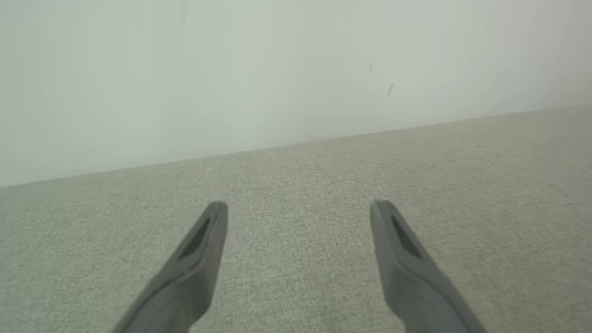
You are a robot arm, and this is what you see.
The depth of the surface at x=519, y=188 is 24cm.
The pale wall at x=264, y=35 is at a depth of 46cm.
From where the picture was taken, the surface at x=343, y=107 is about 52cm away.
